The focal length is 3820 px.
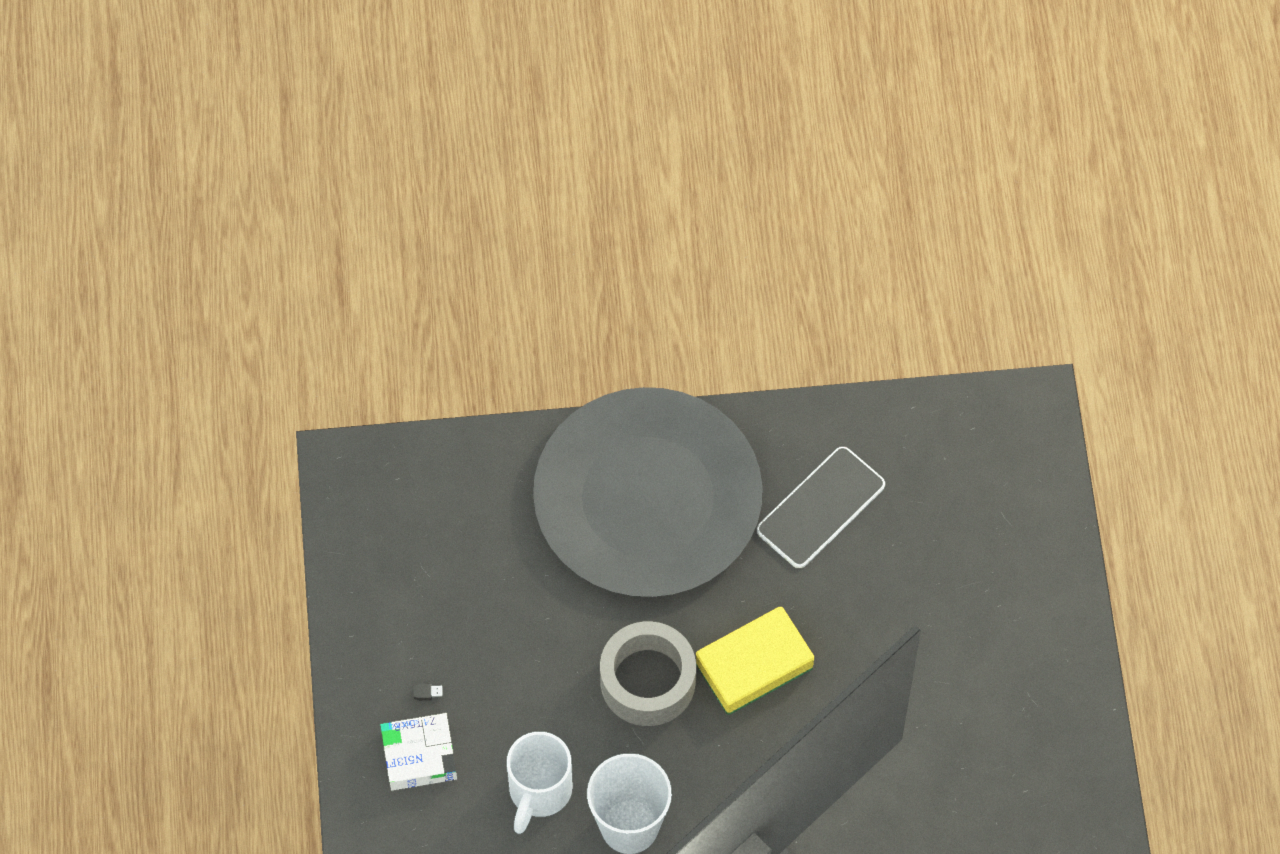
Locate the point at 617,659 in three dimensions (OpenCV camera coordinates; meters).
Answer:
(-0.025, 0.260, 4.269)

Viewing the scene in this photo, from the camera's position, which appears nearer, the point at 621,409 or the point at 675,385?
the point at 621,409

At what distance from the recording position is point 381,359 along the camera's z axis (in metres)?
5.31

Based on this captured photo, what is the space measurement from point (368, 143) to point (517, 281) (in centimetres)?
30.9

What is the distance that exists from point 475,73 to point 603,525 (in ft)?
4.31

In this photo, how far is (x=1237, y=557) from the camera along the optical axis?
5.18 meters

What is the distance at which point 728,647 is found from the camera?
4.26 metres

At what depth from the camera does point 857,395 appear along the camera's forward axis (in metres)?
4.43

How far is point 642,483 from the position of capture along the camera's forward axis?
172.54 inches

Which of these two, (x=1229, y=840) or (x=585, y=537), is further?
(x=1229, y=840)

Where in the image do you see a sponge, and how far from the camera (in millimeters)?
(754,660), 4258 millimeters

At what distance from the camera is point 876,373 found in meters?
5.30

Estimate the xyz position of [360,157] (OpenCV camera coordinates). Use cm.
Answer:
(-39.8, -38.4, 544.5)

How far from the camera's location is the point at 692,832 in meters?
3.75

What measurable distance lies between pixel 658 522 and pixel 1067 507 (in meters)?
0.47

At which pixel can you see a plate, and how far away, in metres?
[647,491], 4.378 metres

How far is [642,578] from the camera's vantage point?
4322 mm

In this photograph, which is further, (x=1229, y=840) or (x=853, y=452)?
(x=1229, y=840)

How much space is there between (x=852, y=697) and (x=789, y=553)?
20.88 inches
